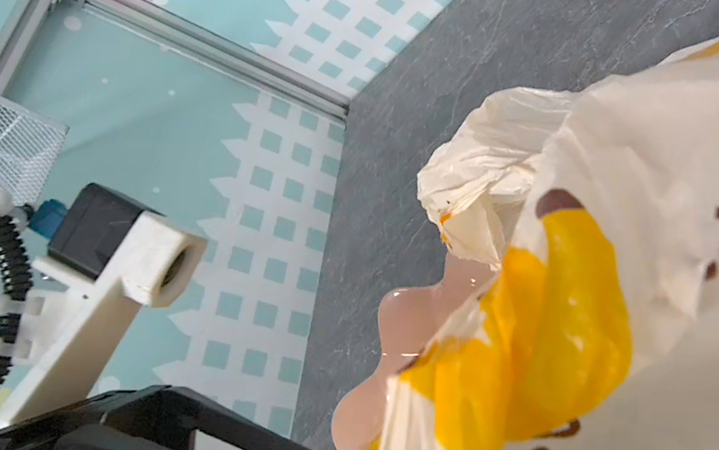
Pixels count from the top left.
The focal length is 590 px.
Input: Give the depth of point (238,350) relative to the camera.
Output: about 0.827 metres
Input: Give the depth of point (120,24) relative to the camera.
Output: about 0.862 metres
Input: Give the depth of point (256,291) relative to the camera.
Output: about 0.858 metres
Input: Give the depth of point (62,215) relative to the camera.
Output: about 0.262 metres
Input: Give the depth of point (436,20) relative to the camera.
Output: about 0.717 metres
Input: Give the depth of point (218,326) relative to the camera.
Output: about 0.823 metres
